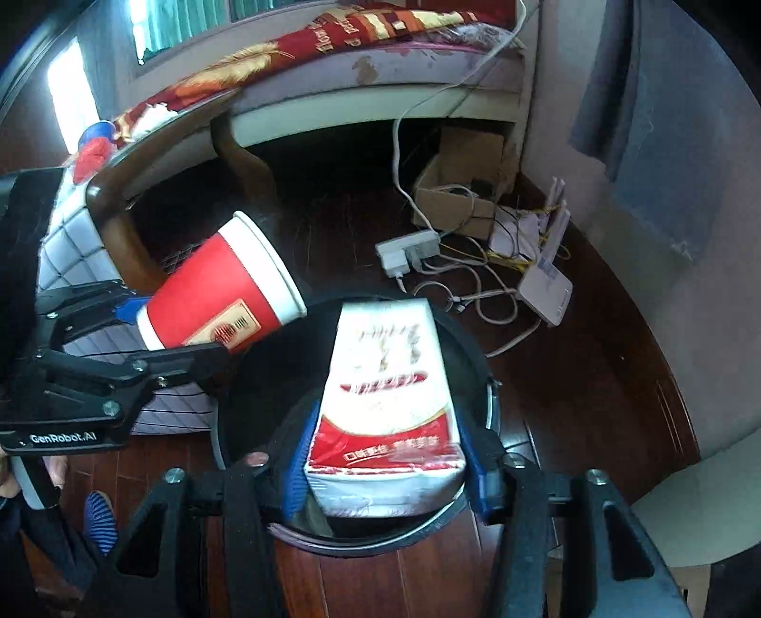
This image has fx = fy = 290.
> With image x growing to the right, if the target is the router at (x=547, y=285) and the gripper is at the power strip at (x=409, y=247), is the error (target x minus gripper x) negative or positive?
Positive
> After an up-down flip of the picture, where would the power strip at (x=409, y=247) sit relative to the cup at (x=224, y=295): left or right?
Right
> With fake shallow focus locked on the nearest part of the scene, which of the cup at (x=224, y=295) or the router at (x=547, y=285) would look softer?
The router
> If someone wrongly assumed the cup at (x=224, y=295) and the power strip at (x=409, y=247) were equally far from the camera, would they underestimate or overestimate how big the power strip at (x=409, y=247) is compared with the cup at (x=224, y=295)?
Underestimate
> Which side of the router at (x=547, y=285), left or right in the camera view, faces away from the cup at (x=224, y=295)?
Right
